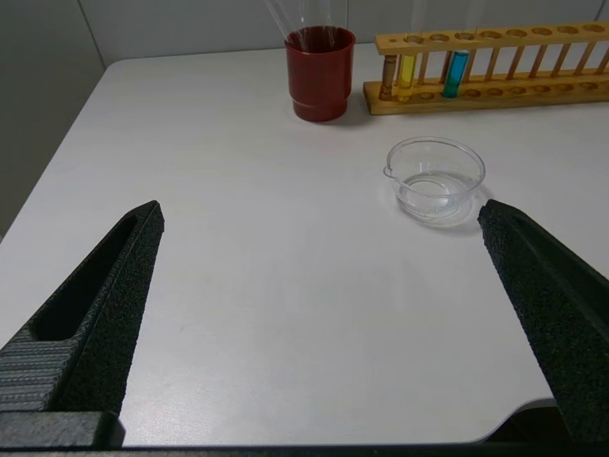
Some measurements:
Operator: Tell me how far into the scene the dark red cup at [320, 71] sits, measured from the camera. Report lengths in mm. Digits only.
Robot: 460
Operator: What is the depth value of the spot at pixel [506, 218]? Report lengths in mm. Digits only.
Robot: 113
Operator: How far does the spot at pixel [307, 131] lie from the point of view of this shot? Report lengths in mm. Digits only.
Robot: 490
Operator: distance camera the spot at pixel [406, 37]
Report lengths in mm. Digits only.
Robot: 459
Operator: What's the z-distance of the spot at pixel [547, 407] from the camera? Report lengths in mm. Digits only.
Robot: 272
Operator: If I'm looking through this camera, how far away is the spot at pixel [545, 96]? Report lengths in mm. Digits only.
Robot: 504
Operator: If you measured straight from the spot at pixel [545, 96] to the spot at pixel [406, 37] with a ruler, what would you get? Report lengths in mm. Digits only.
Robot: 193
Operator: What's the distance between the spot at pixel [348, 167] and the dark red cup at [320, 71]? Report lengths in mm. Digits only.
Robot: 117
